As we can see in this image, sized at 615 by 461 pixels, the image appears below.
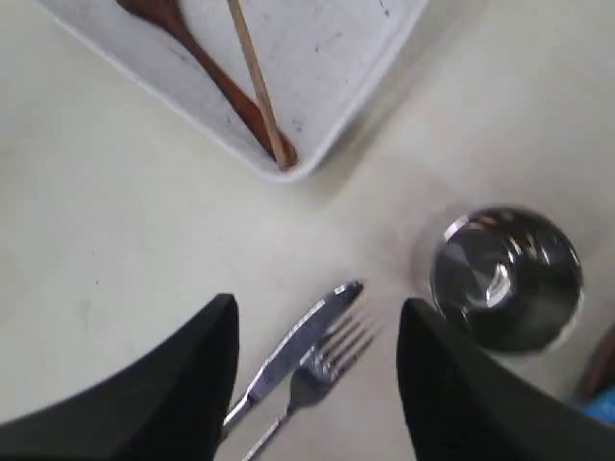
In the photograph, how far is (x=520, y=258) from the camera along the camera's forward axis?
0.266m

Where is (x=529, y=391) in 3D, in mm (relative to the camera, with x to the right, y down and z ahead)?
(36, 29, 77)

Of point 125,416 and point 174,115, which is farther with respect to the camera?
point 174,115

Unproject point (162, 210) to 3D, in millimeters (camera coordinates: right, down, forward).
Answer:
(-96, -1, 319)

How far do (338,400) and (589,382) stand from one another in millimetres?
149

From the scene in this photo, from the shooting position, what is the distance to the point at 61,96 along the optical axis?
33.1cm

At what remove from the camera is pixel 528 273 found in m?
0.260

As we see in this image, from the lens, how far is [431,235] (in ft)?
0.985

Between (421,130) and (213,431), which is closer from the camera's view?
(213,431)

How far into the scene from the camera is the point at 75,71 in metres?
0.331

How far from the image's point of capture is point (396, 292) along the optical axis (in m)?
0.301

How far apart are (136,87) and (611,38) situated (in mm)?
307

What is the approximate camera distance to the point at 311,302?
0.306 m

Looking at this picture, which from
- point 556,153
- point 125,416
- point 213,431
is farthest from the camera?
point 556,153

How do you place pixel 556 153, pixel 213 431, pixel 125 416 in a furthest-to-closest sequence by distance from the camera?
pixel 556 153, pixel 213 431, pixel 125 416

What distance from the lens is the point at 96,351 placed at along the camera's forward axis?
12.54 inches

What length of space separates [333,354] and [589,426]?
24.6 cm

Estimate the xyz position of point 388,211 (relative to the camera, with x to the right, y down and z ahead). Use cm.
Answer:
(5.3, 0.0, 30.4)

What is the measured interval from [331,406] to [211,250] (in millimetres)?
126

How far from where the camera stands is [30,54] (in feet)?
1.099

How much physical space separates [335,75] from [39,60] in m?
0.207

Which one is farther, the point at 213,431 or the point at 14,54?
the point at 14,54

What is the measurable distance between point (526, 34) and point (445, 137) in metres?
0.081
